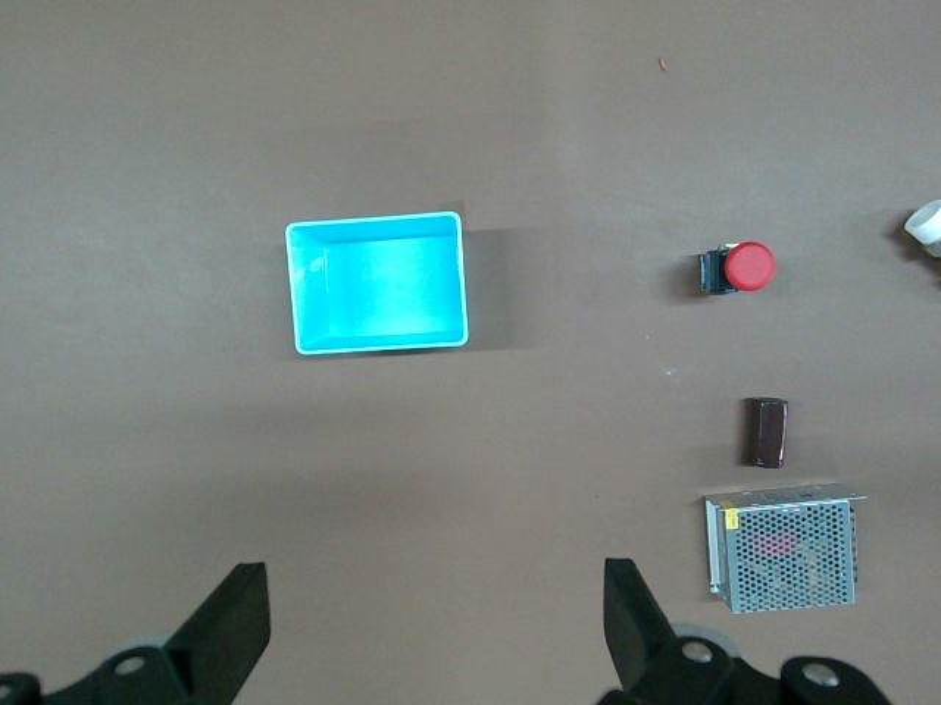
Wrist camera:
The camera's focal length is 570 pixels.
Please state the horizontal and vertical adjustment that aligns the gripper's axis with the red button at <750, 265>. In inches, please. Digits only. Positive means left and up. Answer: [-9.0, 4.4]
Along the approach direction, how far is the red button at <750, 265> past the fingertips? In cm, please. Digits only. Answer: 29.5
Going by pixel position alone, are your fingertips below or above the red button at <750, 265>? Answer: below
